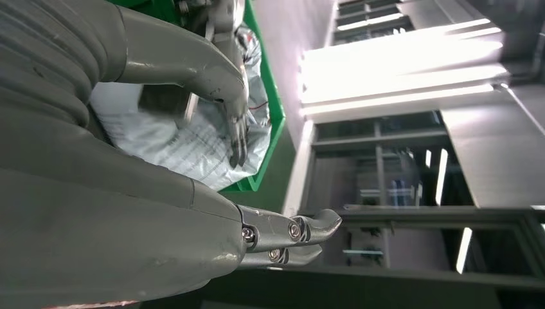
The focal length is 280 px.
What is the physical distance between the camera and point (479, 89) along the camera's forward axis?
2.727 meters

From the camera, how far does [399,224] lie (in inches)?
91.23

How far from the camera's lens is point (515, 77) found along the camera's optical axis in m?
2.652

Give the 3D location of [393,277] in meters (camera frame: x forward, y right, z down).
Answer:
(0.249, 0.109, 0.108)

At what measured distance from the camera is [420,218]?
2.262 meters

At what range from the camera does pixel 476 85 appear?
9.021ft

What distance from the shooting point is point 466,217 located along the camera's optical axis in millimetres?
2118

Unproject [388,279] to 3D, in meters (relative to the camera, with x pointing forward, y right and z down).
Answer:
(0.249, 0.104, 0.110)

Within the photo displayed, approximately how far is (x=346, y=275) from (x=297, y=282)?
0.048 m

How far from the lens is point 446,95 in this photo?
2800mm

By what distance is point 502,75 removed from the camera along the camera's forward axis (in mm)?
2678

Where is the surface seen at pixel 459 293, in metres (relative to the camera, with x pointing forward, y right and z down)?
(0.223, 0.152, 0.110)

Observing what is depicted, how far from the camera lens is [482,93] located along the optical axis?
2744mm
